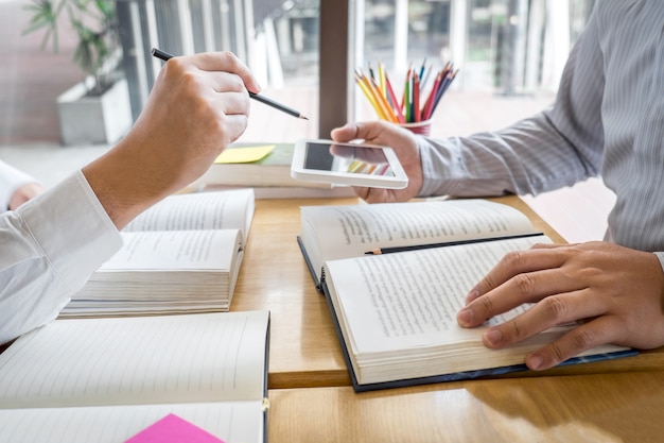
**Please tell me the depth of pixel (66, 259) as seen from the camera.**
27.0 inches

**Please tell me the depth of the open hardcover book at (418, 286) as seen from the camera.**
28.7 inches

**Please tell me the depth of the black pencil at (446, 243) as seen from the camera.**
32.1 inches

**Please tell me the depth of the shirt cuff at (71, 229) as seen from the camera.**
26.9 inches

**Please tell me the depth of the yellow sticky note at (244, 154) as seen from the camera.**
41.1 inches

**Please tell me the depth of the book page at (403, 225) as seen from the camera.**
32.8 inches

